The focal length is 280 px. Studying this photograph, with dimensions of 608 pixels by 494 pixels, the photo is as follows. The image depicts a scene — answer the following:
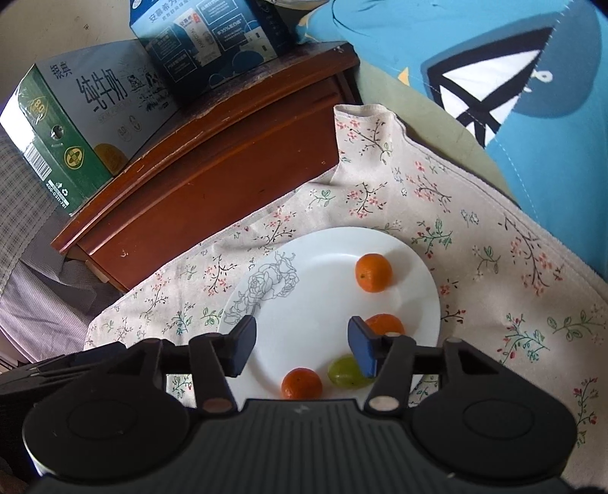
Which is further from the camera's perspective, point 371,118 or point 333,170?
point 333,170

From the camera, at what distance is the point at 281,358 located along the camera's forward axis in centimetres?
23.7

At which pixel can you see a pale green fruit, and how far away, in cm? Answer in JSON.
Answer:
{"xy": [348, 371], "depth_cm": 18.1}

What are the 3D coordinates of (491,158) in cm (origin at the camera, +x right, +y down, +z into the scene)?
(11.1, -5.7, 13.0)

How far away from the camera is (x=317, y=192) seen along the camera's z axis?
1.138ft

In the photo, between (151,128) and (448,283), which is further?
(151,128)

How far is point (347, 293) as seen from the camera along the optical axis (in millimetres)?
253

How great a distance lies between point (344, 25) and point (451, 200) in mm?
208

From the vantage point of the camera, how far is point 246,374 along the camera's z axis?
23.3cm

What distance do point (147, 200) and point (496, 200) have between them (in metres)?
0.37

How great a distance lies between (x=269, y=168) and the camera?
34.5cm

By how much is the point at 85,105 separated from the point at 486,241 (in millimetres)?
452

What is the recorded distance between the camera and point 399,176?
0.916ft

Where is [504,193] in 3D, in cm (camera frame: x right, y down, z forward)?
(12.6, -3.9, 13.8)

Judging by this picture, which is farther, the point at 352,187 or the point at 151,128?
the point at 151,128

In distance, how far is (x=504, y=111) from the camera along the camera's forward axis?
103mm

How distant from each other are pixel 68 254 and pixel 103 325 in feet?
0.82

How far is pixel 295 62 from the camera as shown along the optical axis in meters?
0.26
